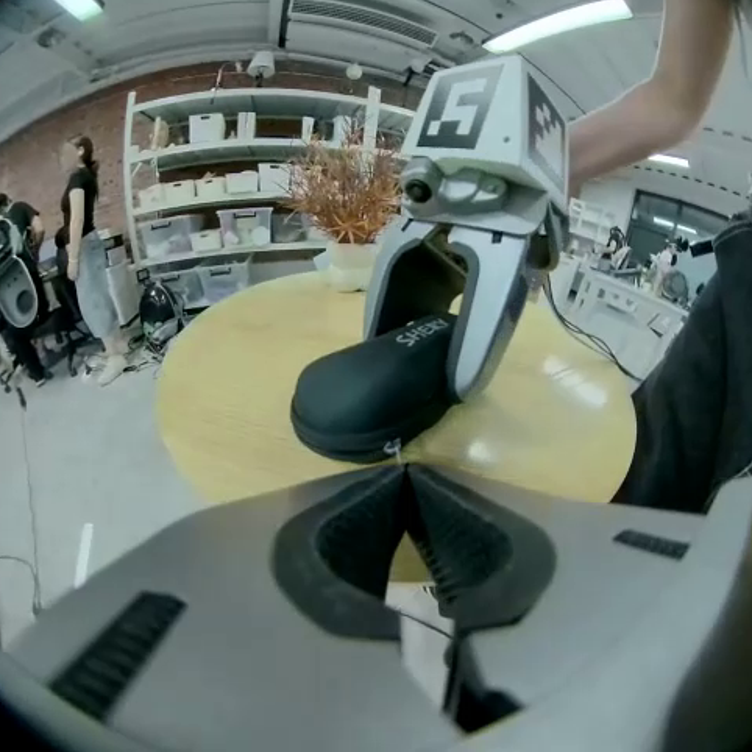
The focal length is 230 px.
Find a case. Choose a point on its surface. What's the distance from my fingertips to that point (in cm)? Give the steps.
Where the fingertips would meet: at (420, 458), depth ≈ 11.0 cm
Case: at (362, 397), depth ≈ 11.1 cm
Ahead = object depth - fingertip depth = 11.1 - 11.0 = 0.1 cm
Right of the fingertips ≈ -2.8 cm
Down from the fingertips ≈ -3.1 cm
Straight-line distance = sqrt(ahead^2 + right^2 + down^2) = sqrt(0.1^2 + (-2.8)^2 + (-3.1)^2) = 4.2 cm
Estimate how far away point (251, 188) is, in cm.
135.6
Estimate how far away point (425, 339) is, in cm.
13.9
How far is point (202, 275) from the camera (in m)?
1.435
